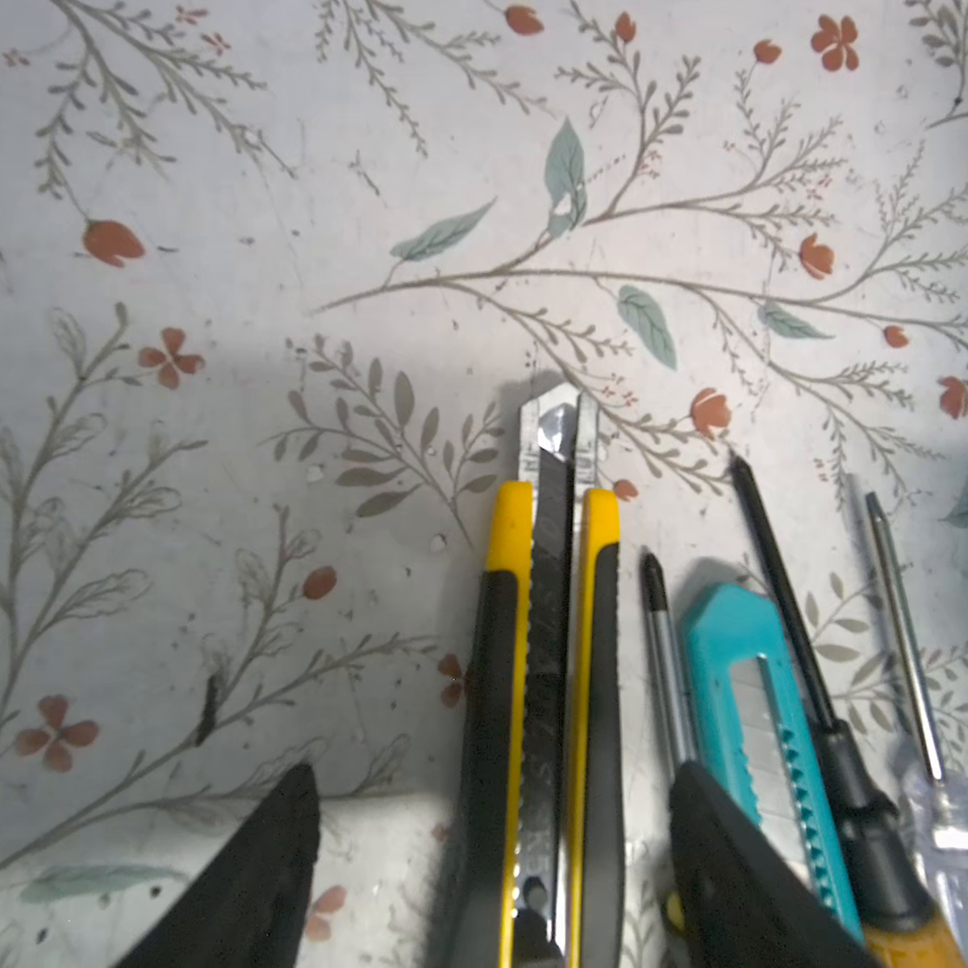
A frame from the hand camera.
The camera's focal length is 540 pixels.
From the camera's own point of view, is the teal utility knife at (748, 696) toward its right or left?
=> Right.
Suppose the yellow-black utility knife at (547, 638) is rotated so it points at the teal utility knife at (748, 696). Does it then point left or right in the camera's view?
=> Right.
